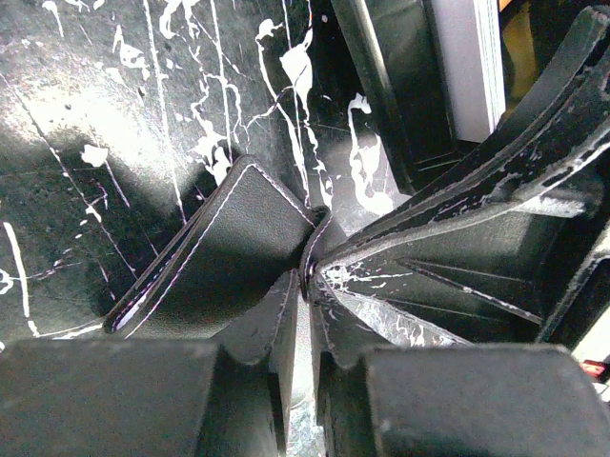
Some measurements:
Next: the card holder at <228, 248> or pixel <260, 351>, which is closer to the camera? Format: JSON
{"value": "pixel <260, 351>"}
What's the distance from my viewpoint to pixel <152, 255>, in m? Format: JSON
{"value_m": 0.126}
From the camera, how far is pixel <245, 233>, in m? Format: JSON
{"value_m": 0.132}
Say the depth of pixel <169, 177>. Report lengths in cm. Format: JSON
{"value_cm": 12.2}
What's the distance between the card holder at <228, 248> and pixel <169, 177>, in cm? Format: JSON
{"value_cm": 3.0}
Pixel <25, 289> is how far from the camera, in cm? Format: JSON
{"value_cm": 10.4}
